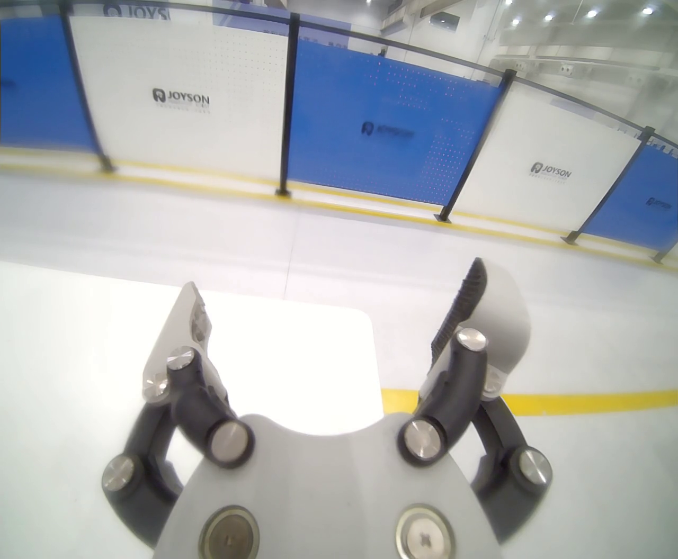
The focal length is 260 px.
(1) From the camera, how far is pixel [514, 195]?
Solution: Estimated at 2.27 meters.
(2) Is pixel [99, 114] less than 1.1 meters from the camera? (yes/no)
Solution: No
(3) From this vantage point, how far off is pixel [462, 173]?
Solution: I'd say 2.13 meters.
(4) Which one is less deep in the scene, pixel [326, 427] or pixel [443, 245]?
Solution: It's pixel [326, 427].
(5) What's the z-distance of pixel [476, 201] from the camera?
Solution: Depth: 2.31 meters.
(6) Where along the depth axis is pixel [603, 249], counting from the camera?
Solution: Looks like 2.43 meters.
